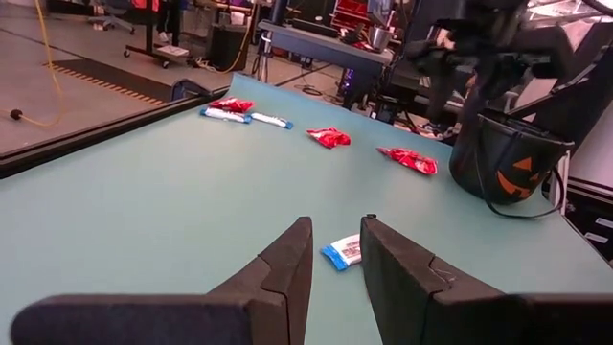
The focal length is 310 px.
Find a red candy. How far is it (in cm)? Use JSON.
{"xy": [231, 104], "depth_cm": 63.8}
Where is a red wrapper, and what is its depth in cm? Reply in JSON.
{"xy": [405, 156], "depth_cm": 61.1}
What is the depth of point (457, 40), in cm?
35.8
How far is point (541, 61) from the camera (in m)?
0.300
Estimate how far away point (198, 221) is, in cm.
32.6
